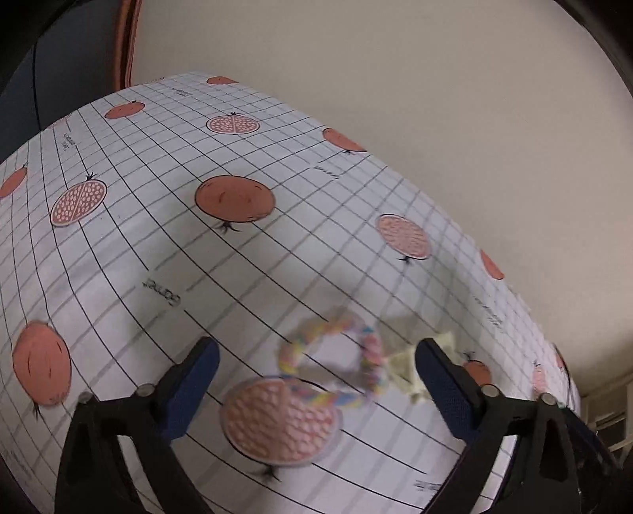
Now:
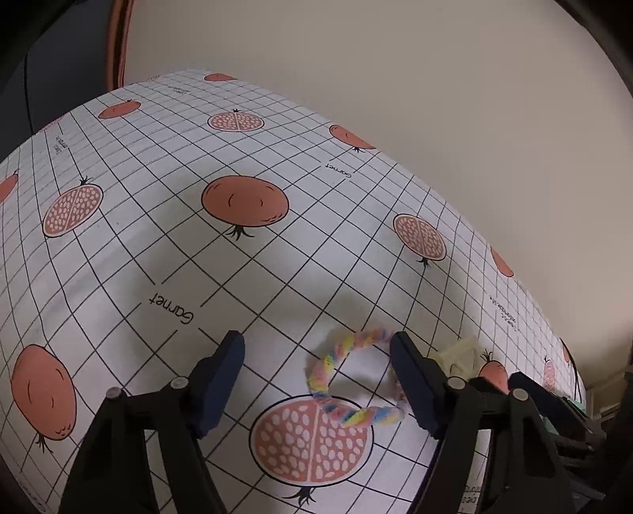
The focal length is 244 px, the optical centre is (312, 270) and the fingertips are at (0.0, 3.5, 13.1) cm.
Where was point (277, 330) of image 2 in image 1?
[253, 315]
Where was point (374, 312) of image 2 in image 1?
[348, 304]
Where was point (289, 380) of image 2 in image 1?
[260, 361]
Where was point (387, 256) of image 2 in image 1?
[367, 253]
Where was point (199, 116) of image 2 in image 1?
[199, 118]
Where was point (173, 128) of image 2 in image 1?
[173, 130]
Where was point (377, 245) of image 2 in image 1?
[357, 242]
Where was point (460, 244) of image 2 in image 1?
[447, 245]
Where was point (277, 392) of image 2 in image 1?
[249, 371]
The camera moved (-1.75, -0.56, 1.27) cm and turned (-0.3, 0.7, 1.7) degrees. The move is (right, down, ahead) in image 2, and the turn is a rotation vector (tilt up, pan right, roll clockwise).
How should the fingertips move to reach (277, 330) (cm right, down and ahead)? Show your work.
Match in image 1: (253, 315)
Lens distortion: small
With the camera's turn undone = (253, 315) rotated by (0.3, -0.7, -1.7) degrees = (251, 316)
Disparity in x = 251 − 277 = -26 px
Pixels from centre = 251 − 312 = -61 px
Depth = (focal length × move right − pixels from centre × move ahead) / disparity = (244 × (-1.75) − (-61) × 1.27) / (-26) = (-427 − (-77.47)) / (-26) = -349.53 / (-26) = 13.4 cm
Right of the camera = (x − centre x) × depth / focal length = (277 − 312) × 13.4 / 244 = -1.9 cm
Down from the camera = (y − centre y) × depth / focal length = (330 − 270) × 13.4 / 244 = 3.3 cm
Offset = (right, down, depth) − fingertips = (-1.9, 3.3, 13.4) − (0.0, 3.5, 13.1) = (-1.9, -0.2, 0.3) cm
Between the fingers? yes
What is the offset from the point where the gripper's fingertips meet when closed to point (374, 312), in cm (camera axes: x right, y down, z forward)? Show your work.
Match in image 1: (348, 304)
Lens distortion: small
With the camera's turn undone = (348, 304) rotated by (0.3, -0.7, -1.7) degrees = (346, 302)
Disparity in x = 346 − 374 = -28 px
Pixels from centre = 346 − 312 = 34 px
Depth = (focal length × move right − pixels from centre × move ahead) / disparity = (244 × (-1.75) − 34 × 1.27) / (-28) = (-427 − 43.18) / (-28) = -470.18 / (-28) = 16.8 cm
Right of the camera ≈ 4.4 cm
Down from the camera ≈ 3.0 cm
Offset = (right, down, depth) − fingertips = (4.4, 3.0, 16.8) − (0.0, 3.5, 13.1) = (4.4, -0.5, 3.7) cm
Between the fingers? no
